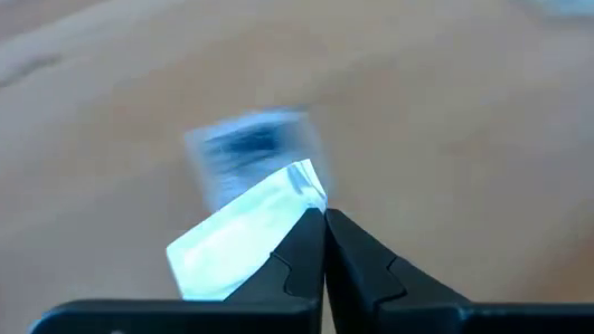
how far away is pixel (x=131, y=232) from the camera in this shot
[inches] 7.4 in
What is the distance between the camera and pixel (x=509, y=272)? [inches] 8.2 in
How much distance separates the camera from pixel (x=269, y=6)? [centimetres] 21.7 cm
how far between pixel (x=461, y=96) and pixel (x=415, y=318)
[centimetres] 20.4 cm
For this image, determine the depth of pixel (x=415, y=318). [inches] 1.9 in
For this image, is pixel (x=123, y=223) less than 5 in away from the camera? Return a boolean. false
